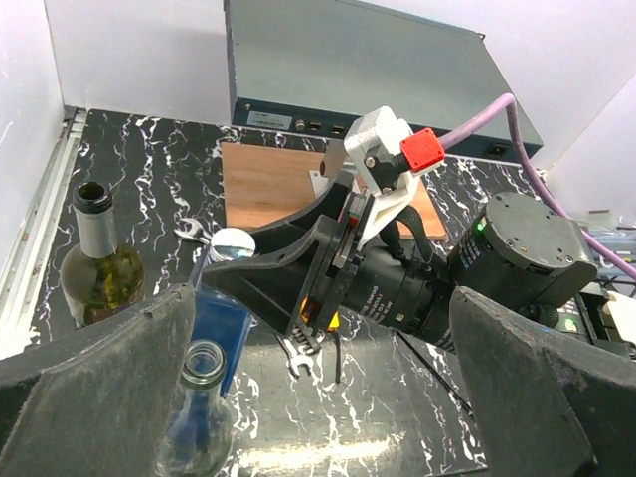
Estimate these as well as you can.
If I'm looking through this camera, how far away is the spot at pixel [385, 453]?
0.565 meters
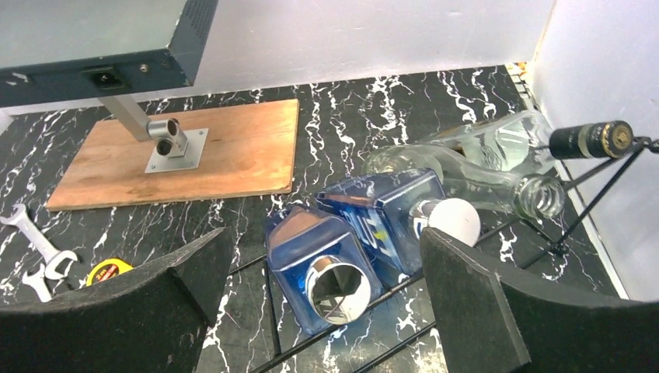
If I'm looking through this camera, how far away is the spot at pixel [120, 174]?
0.605 meters
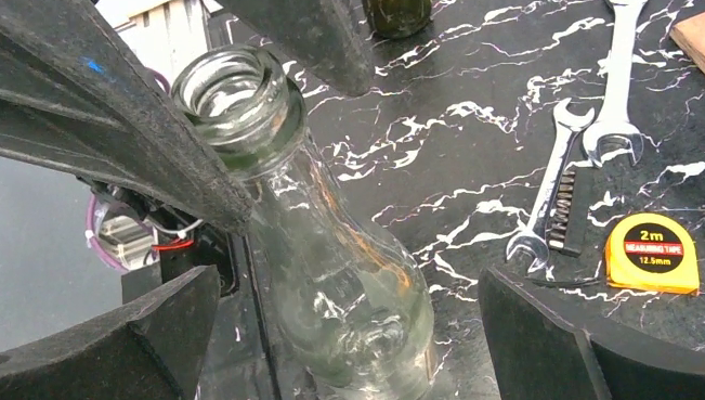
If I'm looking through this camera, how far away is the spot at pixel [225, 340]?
0.401 meters
